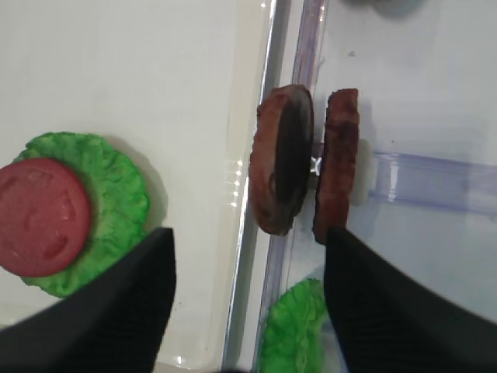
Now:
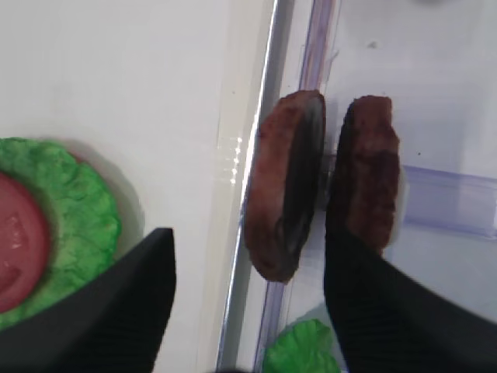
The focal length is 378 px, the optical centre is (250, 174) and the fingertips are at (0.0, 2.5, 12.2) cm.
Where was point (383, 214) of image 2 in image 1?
[347, 166]
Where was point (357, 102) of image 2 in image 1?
[333, 93]
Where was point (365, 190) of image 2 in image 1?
[334, 150]
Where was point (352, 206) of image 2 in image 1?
[326, 164]
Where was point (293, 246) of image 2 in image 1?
[288, 209]
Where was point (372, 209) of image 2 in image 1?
[339, 163]
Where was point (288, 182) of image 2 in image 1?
[278, 148]
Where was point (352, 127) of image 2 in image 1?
[328, 111]
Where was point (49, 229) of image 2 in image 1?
[91, 205]
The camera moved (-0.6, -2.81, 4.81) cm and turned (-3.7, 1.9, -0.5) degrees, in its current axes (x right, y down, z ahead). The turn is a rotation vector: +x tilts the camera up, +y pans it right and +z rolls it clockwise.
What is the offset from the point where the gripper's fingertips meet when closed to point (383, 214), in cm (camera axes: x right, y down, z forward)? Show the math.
Match in image 1: (347, 166)
Lens distortion: small
Without the rotation = (347, 166) rotated by (3.7, -1.9, 0.5) degrees = (334, 142)
Shift in y = 142 - 214 = -72 px
Pixels from centre = 142 - 174 = -32 px
Depth = (focal length · move down - pixels from centre · move ahead) / shift = (378 · (-2.81) - (-32) · 4.81) / (-72) = (-1062.18 - (-153.92)) / (-72) = -908.26 / (-72) = 12.6 cm
Right of the camera = (x - centre x) · depth / focal length = (383 - 250) · 12.6 / 378 = 4.4 cm
Down from the camera = (y - centre y) · depth / focal length = (214 - 174) · 12.6 / 378 = 1.3 cm
Offset = (right, down, depth) - fingertips = (4.4, 1.3, 12.6) - (0.0, 2.5, 12.2) = (4.4, -1.2, 0.4) cm
Is that point where the fingertips would close? maybe
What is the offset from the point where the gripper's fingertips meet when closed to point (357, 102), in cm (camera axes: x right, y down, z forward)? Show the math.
Match in image 1: (333, 93)
Lens distortion: small
Without the rotation = (333, 93) rotated by (3.7, -1.9, 0.5) degrees = (322, 68)
Shift in x = 322 - 357 = -35 px
Pixels from centre = 322 - 250 = 72 px
Depth = (focal length · move right - pixels from centre · move ahead) / shift = (378 · (-0.6) - 72 · 4.81) / (-35) = (-226.8 - 346.32) / (-35) = -573.12 / (-35) = 16.4 cm
Right of the camera = (x - centre x) · depth / focal length = (357 - 250) · 16.4 / 378 = 4.6 cm
Down from the camera = (y - centre y) · depth / focal length = (102 - 174) · 16.4 / 378 = -3.1 cm
Offset = (right, down, depth) - fingertips = (4.6, -3.1, 16.4) - (0.0, 2.5, 12.2) = (4.6, -5.6, 4.2) cm
Is that point where the fingertips would close? no
